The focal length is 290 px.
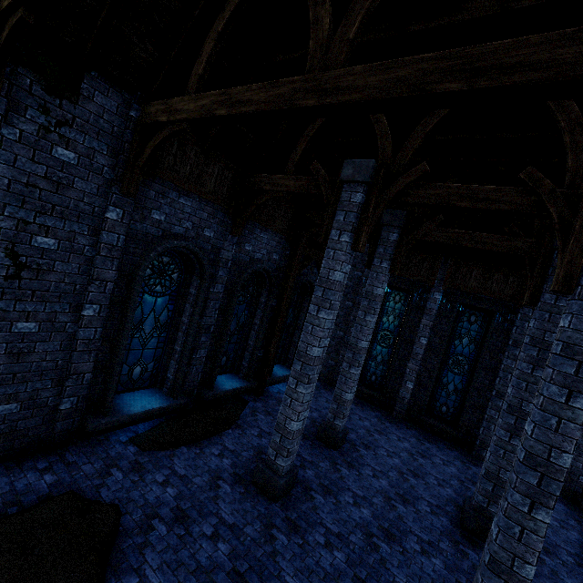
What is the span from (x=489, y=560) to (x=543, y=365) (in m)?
4.15

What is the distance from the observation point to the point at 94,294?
570 centimetres

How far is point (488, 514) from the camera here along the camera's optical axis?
6676 millimetres

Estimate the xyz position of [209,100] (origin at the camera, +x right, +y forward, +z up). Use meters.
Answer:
(-1.23, 4.40, 2.88)

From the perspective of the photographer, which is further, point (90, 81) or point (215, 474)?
point (215, 474)

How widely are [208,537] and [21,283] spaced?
529 cm

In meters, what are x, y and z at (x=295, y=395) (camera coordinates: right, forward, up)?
(0.09, 6.15, -2.20)

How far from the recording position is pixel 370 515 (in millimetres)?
6496

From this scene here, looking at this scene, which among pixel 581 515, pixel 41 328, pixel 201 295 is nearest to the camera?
pixel 41 328

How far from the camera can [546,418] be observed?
4070 millimetres

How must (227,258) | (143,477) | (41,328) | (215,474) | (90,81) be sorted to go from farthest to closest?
(227,258), (215,474), (143,477), (41,328), (90,81)

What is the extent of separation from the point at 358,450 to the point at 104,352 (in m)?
7.62

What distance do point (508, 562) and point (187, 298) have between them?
777 cm

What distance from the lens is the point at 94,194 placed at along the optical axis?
5332mm

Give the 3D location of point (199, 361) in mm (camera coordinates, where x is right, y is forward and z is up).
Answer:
(-2661, 8391, -2006)

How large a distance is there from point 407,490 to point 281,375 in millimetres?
5726

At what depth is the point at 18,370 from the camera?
16.7ft

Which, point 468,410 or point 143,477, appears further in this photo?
point 468,410

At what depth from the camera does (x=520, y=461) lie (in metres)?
4.20

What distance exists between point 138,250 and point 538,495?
796 cm

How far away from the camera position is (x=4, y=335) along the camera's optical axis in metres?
4.82

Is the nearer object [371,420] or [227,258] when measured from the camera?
[227,258]

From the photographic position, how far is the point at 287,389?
6285mm
